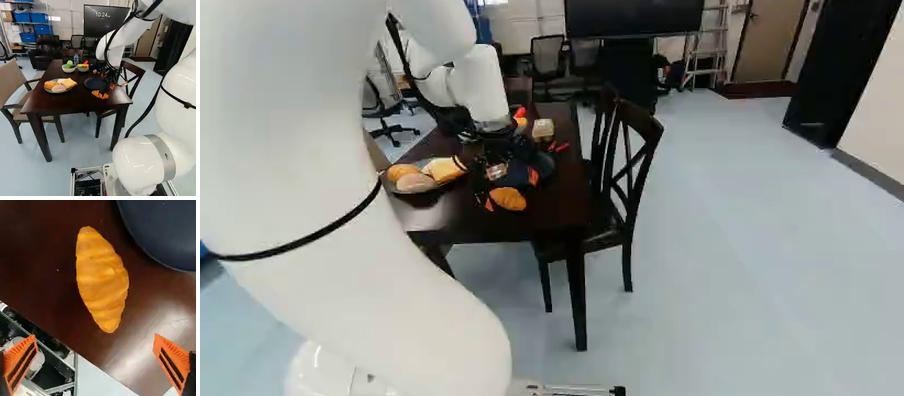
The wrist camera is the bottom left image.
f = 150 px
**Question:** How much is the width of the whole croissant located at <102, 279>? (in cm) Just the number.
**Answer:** 6.8

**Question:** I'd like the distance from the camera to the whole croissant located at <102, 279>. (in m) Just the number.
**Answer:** 0.179

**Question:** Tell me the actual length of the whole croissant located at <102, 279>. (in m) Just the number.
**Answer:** 0.132

